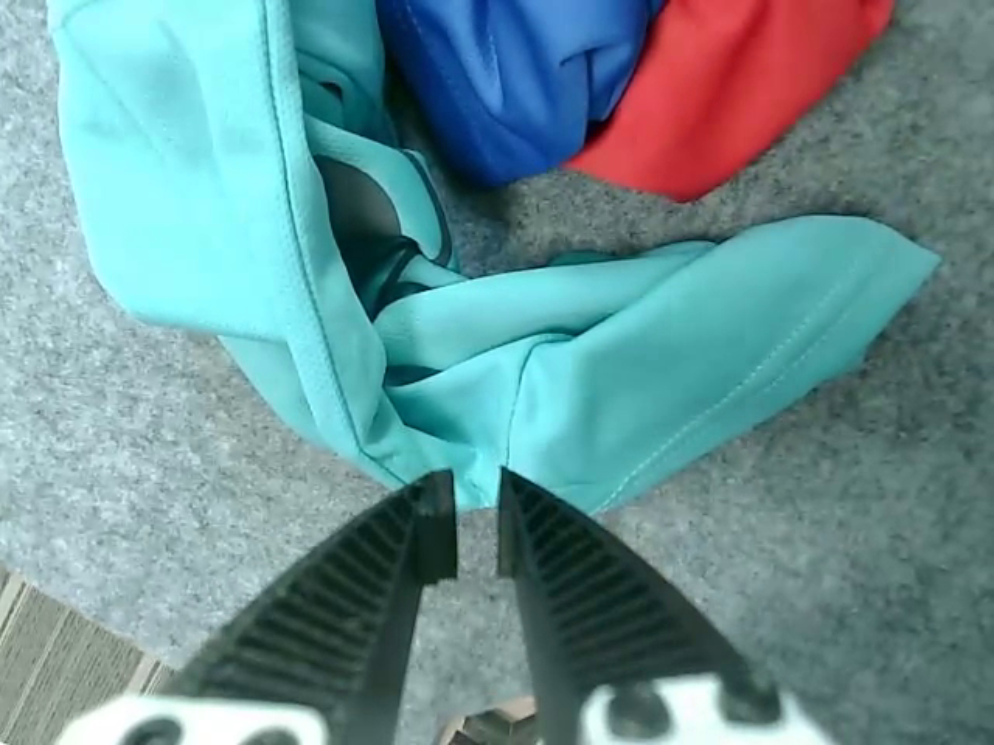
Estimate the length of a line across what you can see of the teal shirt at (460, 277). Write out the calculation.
Physical span: about 19.9 cm
Opposite edges: (59, 101), (772, 415)
Span in the image = sqrt((772 - 59)^2 + (415 - 101)^2) = 779 px
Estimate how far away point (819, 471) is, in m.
0.211
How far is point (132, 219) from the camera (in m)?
0.171
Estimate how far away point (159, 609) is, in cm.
24.9
